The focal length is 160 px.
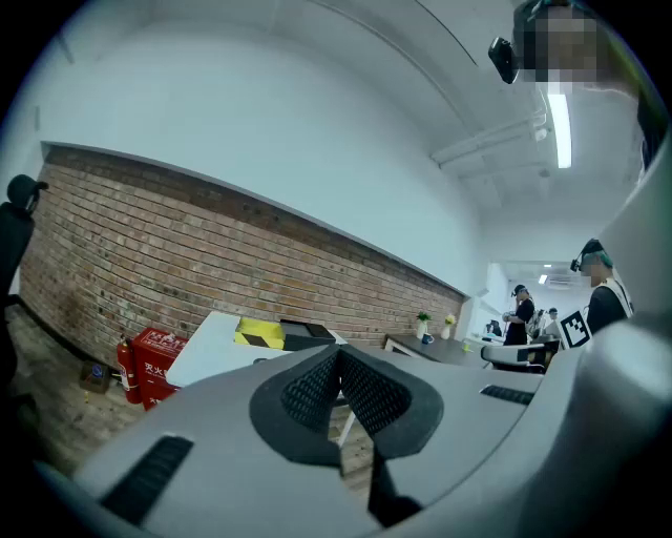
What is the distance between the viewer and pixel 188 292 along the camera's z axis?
67.5 centimetres

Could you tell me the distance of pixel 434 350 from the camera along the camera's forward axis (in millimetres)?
1128

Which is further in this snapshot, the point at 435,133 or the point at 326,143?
the point at 435,133

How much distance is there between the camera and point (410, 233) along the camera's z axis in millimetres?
1275

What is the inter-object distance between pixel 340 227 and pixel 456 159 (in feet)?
5.673

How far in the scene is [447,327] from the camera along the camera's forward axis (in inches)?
65.39

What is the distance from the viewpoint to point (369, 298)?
126.6 centimetres

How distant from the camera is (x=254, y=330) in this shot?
2.329ft

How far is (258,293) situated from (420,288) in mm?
1570

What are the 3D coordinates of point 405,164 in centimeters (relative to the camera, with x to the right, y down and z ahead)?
(63.8, -95.7, 123.1)

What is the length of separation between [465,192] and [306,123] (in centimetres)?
254.4

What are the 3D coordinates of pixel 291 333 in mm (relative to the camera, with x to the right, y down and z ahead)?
(-208, 302, 698)

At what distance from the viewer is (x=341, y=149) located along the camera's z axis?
0.921 meters

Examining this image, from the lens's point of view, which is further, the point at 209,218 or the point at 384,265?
the point at 384,265

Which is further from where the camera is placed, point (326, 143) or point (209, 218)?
point (326, 143)

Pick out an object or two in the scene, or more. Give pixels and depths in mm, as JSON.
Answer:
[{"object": "table", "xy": [205, 353], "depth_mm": 403}]

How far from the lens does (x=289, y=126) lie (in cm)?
74.5

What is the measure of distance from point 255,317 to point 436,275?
5.554 feet
